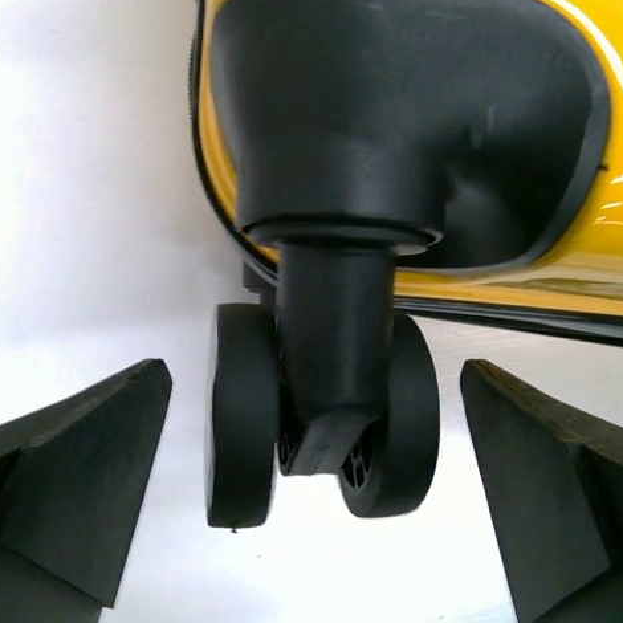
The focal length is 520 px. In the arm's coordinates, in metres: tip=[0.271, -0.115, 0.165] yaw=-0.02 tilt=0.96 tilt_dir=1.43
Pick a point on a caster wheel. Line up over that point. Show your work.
Caster wheel: at (387, 473)
Where the gripper would land: (313, 368)
Gap right in the picture ≈ 0.013 m
Gap up in the picture ≈ -0.023 m
Picture right, in the arm's axes = (cos(yaw), sin(yaw)) = (cos(-0.02), sin(-0.02)) = (1.000, -0.020)
Picture up, in the arm's axes = (-sin(yaw), cos(yaw)) = (0.020, 1.000)
Move = gap right × picture right + gap up × picture up = 0.013 × (1.000, -0.020) + (-0.023) × (0.020, 1.000) = (0.013, -0.023) m
New position = tip + move = (0.271, -0.115) + (0.013, -0.023) = (0.284, -0.138) m
Distance to move = √(0.013² + (-0.023)²) = 0.026 m
Lined up to begin with (within 0.02 m)? 0.026 ≥ 0.02, so no
